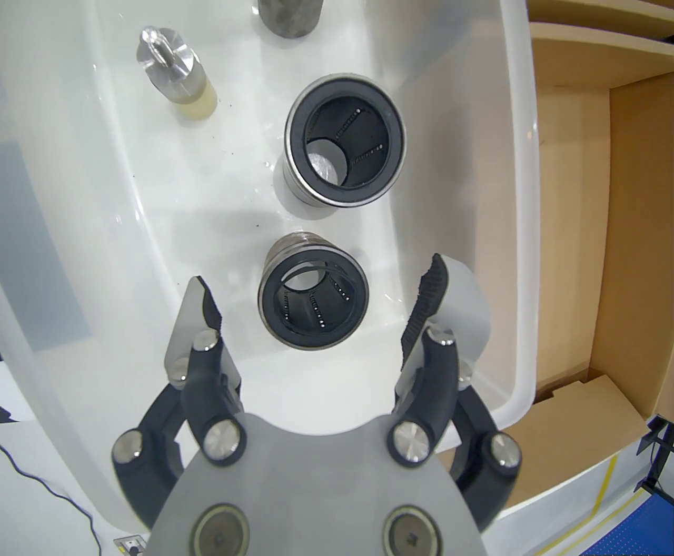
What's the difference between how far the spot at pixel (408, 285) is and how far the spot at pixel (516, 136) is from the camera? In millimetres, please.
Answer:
108 mm
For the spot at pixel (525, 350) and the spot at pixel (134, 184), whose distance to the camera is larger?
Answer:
the spot at pixel (134, 184)
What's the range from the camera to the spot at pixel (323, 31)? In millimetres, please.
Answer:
152 mm
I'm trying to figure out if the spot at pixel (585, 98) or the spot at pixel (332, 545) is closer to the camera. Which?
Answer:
the spot at pixel (332, 545)
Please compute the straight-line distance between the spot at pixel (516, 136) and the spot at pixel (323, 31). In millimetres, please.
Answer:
142 mm
